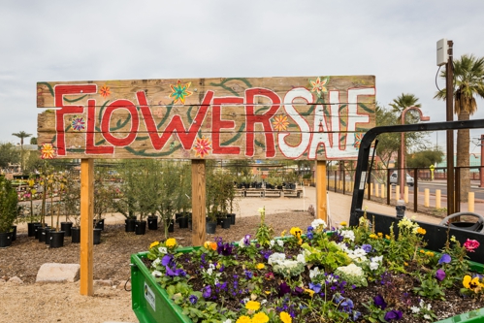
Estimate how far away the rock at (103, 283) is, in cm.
528.9
